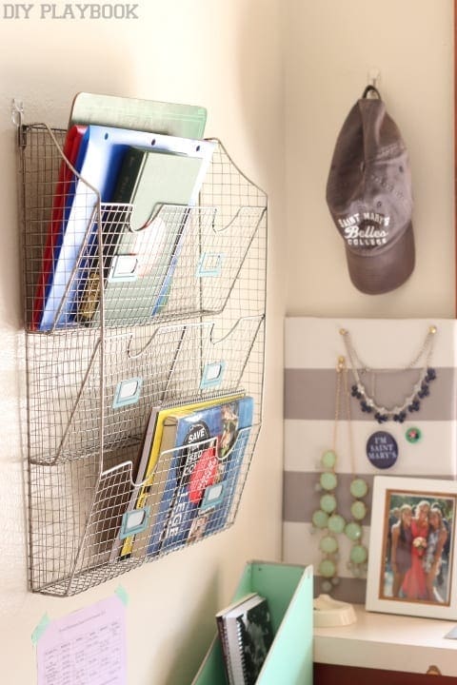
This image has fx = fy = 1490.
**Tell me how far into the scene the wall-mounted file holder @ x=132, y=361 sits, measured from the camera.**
1.877 m.

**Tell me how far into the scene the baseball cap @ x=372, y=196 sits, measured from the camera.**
2.219 m.

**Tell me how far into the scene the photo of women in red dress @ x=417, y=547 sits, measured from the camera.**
2.284 m.

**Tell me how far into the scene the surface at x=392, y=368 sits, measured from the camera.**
2.327 m.

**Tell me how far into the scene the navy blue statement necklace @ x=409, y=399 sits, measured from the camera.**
2.316 m.

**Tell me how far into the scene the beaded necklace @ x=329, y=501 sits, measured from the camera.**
2.340 m.

